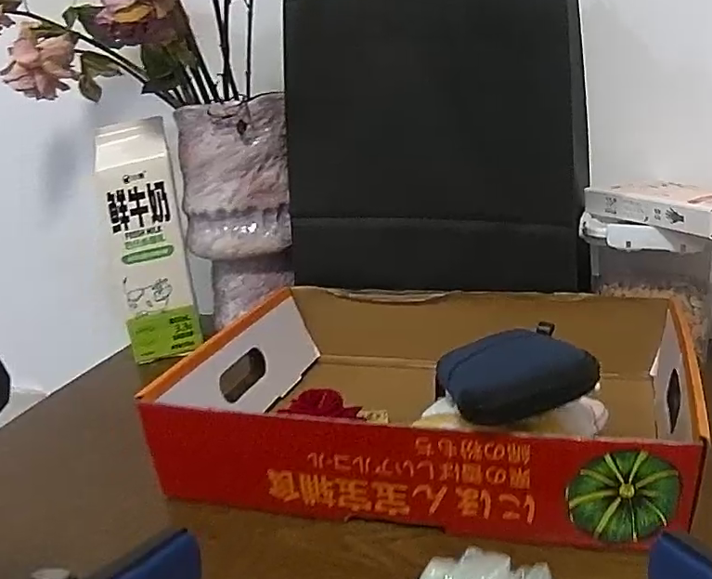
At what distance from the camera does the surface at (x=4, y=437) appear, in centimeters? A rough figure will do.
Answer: about 54 centimeters
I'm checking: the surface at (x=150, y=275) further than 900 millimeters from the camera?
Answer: no
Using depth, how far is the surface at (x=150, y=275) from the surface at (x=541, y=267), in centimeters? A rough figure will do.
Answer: about 36 centimeters
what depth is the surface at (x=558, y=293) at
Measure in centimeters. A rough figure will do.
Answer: about 52 centimeters
